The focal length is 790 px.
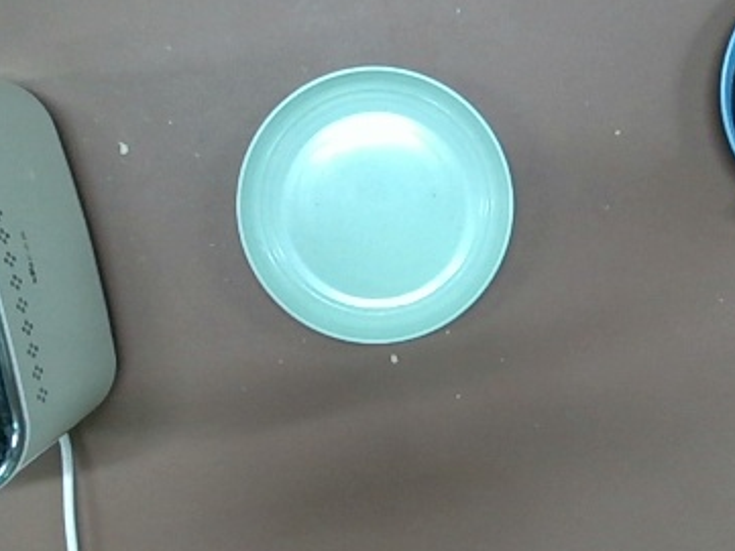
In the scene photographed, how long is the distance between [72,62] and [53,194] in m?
0.109

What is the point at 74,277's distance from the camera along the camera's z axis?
535mm

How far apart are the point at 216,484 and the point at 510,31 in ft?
1.344

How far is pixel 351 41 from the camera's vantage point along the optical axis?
0.575 metres

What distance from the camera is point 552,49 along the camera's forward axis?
575 mm

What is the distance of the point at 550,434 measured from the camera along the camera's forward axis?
0.612 m

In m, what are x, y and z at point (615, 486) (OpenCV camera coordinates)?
(0.199, 0.169, 0.618)

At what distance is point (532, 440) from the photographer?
61.3cm

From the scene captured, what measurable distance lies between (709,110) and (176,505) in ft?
1.669

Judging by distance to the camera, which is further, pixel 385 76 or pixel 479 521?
pixel 479 521

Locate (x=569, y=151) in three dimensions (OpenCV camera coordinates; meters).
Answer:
(0.151, -0.093, 0.585)

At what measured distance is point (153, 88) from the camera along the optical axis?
58.0 cm

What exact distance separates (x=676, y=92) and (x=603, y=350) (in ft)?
0.667

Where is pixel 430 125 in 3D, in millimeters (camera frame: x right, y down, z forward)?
(46, -109, 570)

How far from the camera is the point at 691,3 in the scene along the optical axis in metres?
0.571

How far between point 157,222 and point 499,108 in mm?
267

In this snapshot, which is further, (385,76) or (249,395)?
(249,395)

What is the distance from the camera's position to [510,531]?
2.043 ft

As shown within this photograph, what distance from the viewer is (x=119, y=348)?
60.4 cm

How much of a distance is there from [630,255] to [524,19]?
19.4cm

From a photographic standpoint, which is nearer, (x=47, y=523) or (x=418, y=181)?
(x=418, y=181)
